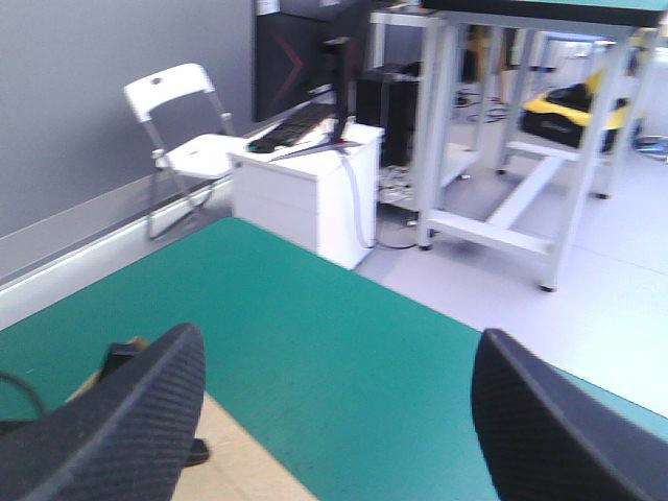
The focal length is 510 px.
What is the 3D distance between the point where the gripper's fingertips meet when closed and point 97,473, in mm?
61

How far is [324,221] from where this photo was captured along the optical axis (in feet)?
5.391

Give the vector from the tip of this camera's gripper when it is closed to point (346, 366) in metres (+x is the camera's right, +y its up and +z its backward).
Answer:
(0.017, -0.162, -0.593)

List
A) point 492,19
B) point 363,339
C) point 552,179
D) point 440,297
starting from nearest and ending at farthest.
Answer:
point 363,339
point 492,19
point 440,297
point 552,179

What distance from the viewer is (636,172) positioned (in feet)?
9.115

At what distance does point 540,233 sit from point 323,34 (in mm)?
1456

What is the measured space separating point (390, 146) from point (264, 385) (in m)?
1.829

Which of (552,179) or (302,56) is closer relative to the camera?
(302,56)

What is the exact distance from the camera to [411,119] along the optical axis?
2.296m

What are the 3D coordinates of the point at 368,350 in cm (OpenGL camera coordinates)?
(5.2, -17.8, -74.1)

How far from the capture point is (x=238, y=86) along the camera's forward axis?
267.8 centimetres

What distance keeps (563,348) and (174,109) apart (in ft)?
6.136

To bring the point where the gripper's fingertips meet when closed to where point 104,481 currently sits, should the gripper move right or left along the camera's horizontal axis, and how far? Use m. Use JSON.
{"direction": "left", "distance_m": 0.034}

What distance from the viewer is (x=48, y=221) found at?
2.124 meters

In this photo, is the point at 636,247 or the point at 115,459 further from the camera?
the point at 636,247

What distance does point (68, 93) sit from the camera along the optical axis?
77.40 inches

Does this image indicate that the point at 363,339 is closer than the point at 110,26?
Yes

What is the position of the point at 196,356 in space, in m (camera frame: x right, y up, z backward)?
(-0.030, -0.029, -0.114)

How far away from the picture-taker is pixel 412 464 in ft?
1.934

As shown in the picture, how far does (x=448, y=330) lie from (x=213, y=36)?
209.8 centimetres

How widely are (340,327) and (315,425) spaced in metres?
0.176

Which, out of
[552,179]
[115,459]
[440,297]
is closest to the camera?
[115,459]

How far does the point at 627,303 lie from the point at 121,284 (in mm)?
1719

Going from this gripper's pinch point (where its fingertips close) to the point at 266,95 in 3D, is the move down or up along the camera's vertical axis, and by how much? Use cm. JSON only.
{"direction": "up", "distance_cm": 36.6}

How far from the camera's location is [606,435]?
77mm

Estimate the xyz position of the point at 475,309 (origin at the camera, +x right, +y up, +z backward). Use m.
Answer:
(0.504, -0.293, -1.828)

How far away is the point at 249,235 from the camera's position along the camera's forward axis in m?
1.012
